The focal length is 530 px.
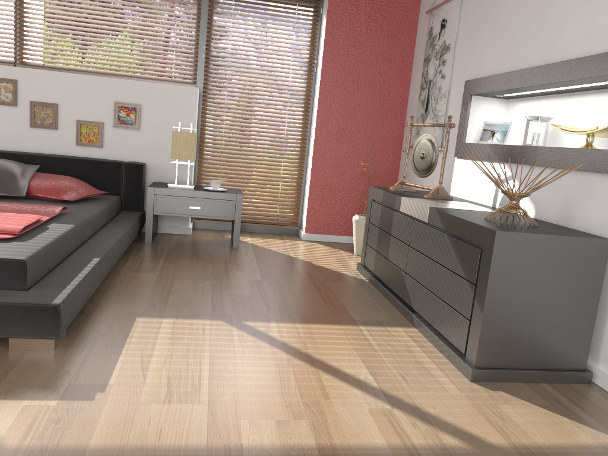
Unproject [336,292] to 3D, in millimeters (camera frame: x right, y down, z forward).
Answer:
(197, 384, 3140)

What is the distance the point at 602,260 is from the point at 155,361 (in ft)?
5.88

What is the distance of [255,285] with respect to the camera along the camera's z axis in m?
3.11

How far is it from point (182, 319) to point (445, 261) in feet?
4.07

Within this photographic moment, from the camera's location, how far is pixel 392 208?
322 centimetres

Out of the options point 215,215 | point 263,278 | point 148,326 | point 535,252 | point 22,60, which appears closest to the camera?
point 535,252

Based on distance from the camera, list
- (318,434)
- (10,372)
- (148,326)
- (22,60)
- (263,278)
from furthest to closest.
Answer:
(22,60), (263,278), (148,326), (10,372), (318,434)

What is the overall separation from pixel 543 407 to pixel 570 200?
3.28 ft

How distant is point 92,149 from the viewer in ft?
13.7

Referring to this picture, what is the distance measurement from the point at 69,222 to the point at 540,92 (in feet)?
8.94

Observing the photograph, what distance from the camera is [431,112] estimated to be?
13.3ft

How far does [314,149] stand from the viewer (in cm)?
455

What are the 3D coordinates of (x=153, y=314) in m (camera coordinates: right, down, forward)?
(-0.71, 0.41, 2.47)

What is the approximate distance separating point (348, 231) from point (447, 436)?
10.3 feet

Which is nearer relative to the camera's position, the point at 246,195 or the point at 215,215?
the point at 215,215

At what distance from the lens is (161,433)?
1.52 m

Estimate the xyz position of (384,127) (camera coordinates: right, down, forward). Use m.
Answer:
(0.71, -0.88, 4.62)

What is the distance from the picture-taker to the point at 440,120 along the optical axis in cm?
388

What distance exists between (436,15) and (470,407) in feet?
10.6

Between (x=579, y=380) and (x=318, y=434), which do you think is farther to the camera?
(x=579, y=380)

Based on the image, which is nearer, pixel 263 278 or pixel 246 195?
pixel 263 278

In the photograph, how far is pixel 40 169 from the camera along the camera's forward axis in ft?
13.0

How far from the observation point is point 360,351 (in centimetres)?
228
